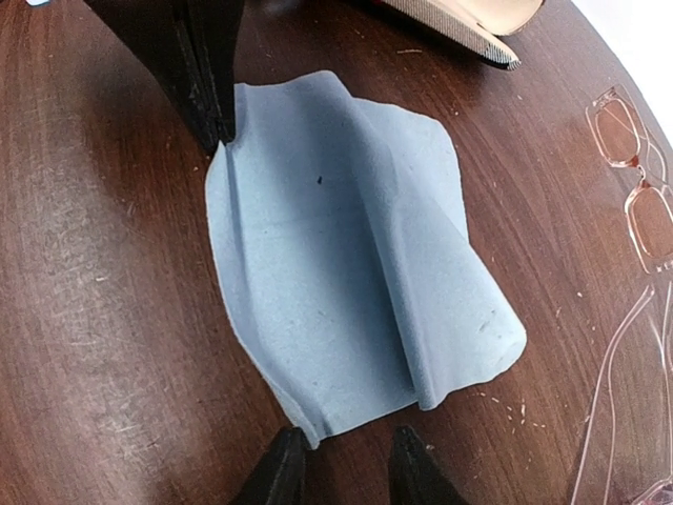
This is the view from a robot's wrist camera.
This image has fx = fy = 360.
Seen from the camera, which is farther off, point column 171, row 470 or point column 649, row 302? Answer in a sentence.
The farther one is point column 649, row 302.
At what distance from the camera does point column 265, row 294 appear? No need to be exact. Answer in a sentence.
Point column 265, row 294 sits about 0.11m away.
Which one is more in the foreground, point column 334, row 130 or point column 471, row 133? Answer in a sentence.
Point column 334, row 130 is closer.
